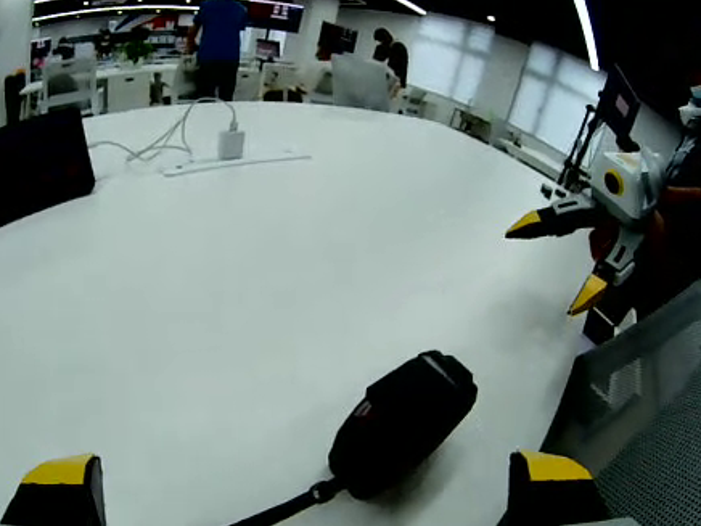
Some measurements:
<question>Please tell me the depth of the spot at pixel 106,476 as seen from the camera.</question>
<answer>About 13 centimetres</answer>
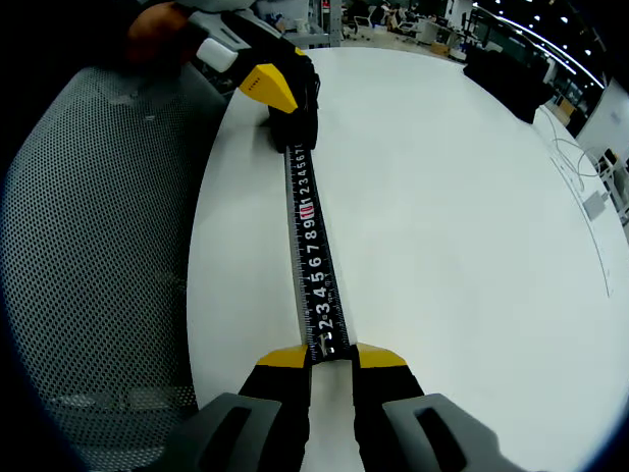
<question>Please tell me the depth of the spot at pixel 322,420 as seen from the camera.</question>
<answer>About 10 centimetres</answer>
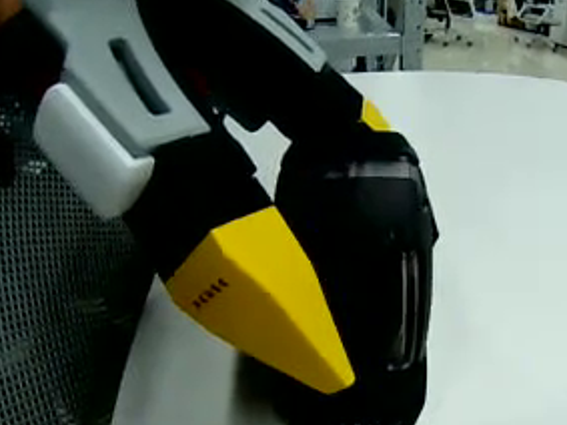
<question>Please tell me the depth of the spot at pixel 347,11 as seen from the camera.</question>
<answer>About 107 centimetres</answer>
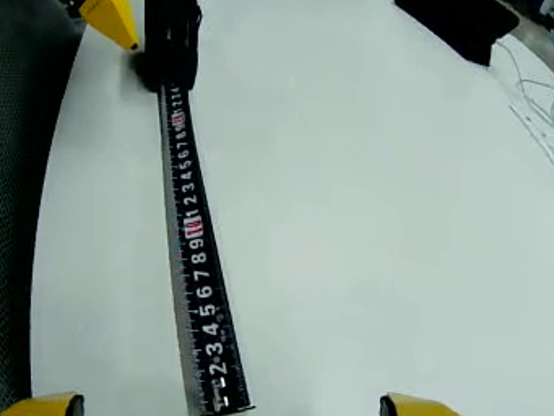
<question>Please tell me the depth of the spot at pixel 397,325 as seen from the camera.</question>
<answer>About 19 centimetres</answer>
